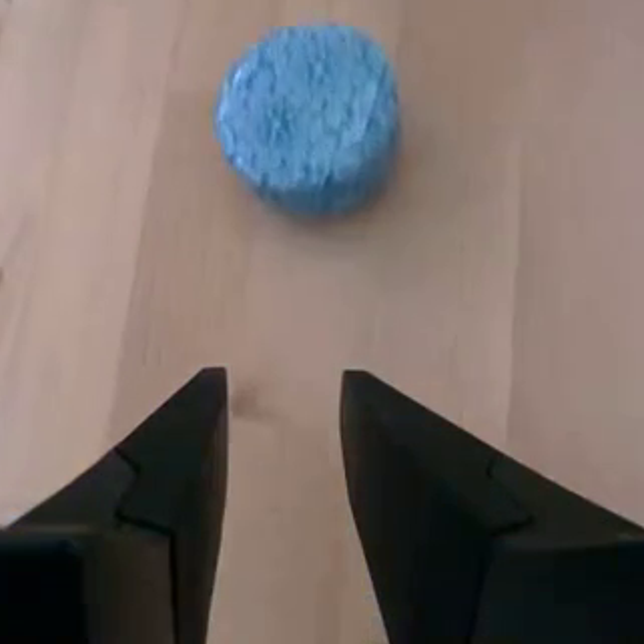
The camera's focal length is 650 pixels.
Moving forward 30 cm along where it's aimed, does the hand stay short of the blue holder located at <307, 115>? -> no
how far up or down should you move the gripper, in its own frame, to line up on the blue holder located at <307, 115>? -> up: 3.5 cm
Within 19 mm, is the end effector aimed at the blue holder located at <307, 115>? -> no
